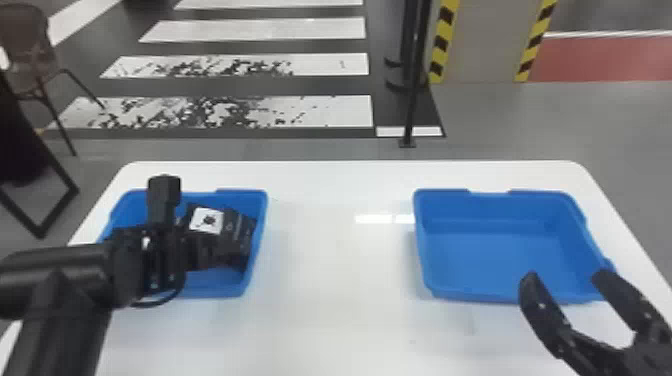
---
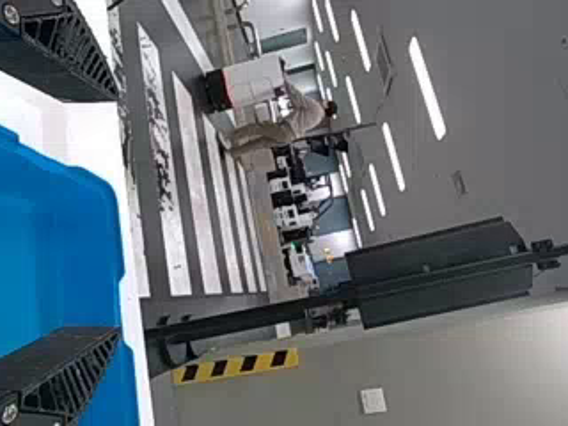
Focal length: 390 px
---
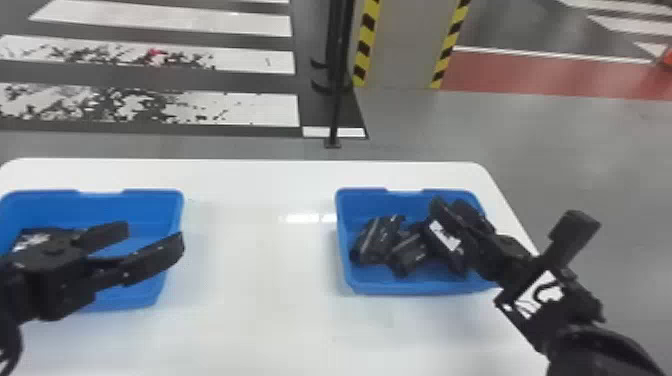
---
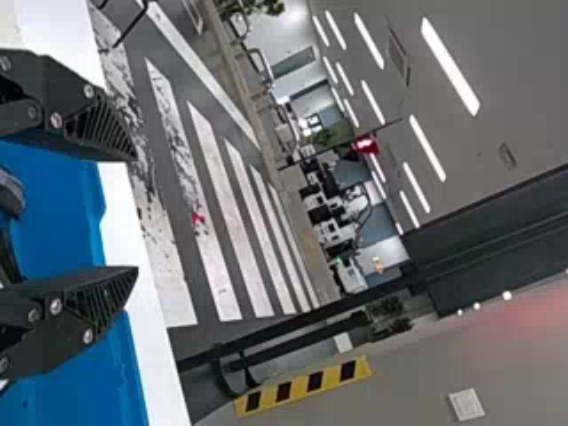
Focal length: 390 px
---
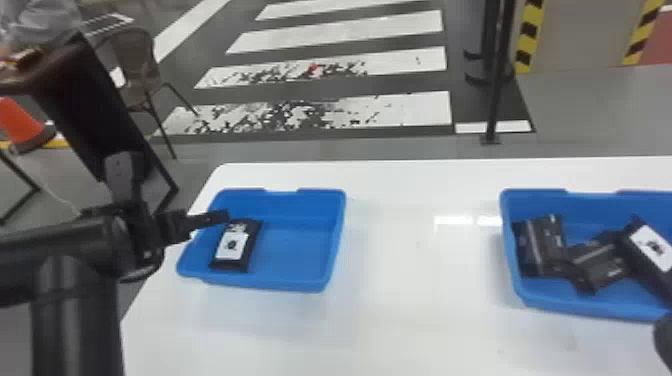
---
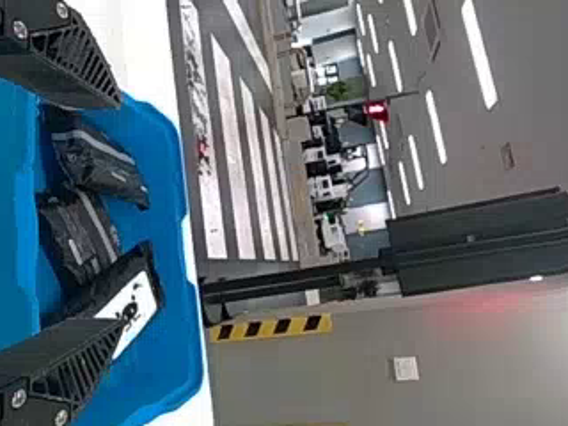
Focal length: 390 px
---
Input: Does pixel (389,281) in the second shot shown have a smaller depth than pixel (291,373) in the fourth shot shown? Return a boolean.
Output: True
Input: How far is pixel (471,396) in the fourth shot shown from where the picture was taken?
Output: Around 192 cm
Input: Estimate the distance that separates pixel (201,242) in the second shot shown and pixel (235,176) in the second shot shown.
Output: Around 245 cm
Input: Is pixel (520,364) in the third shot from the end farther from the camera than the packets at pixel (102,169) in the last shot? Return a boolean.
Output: True
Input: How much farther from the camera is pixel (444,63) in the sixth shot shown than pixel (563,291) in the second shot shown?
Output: 272 cm
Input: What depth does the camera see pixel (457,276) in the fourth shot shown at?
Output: Around 142 cm
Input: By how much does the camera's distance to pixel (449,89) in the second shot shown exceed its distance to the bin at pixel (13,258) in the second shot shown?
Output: Around 363 cm
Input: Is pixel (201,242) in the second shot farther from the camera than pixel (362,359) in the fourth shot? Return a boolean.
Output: True
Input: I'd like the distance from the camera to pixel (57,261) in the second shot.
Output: Around 44 cm
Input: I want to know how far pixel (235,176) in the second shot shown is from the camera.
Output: Around 587 cm
